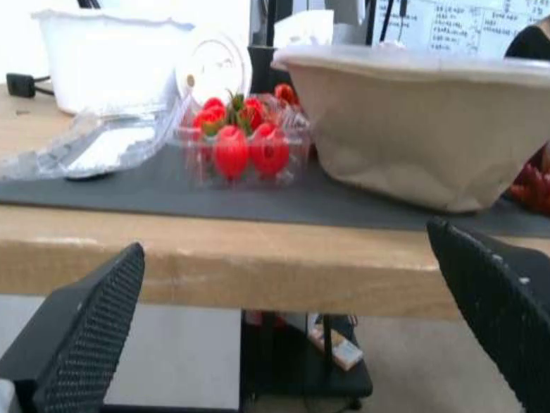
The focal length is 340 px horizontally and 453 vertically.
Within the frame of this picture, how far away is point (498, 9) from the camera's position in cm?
246.5

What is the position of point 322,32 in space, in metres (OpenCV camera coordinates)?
(0.098, -0.264, 0.702)

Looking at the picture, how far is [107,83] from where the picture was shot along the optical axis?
0.388 metres

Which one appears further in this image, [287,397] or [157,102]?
[287,397]

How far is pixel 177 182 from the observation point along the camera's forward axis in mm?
226

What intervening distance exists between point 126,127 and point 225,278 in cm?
24.6

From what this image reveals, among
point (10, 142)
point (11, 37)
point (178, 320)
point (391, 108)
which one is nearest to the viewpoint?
point (391, 108)

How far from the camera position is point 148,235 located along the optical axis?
0.162 metres

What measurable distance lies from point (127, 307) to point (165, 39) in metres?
0.350

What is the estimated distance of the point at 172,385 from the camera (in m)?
0.953

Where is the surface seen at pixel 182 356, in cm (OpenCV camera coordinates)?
(-25.4, 31.5, 93.2)

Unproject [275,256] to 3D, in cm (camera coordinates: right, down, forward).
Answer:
(0.0, 1.7, 15.7)

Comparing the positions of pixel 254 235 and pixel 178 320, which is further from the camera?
pixel 178 320

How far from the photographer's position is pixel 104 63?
379mm

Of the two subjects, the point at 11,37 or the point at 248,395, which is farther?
the point at 248,395

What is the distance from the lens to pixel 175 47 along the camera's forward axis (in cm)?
40.6

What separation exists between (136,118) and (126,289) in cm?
34.8

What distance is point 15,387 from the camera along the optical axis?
61 mm

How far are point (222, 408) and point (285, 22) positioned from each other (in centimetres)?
79.8

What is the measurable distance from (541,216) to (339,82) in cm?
14.5

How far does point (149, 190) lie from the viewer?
0.210m

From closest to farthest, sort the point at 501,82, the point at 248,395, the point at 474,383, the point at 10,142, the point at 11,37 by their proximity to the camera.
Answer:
the point at 501,82, the point at 10,142, the point at 11,37, the point at 248,395, the point at 474,383

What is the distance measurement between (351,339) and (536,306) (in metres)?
1.235
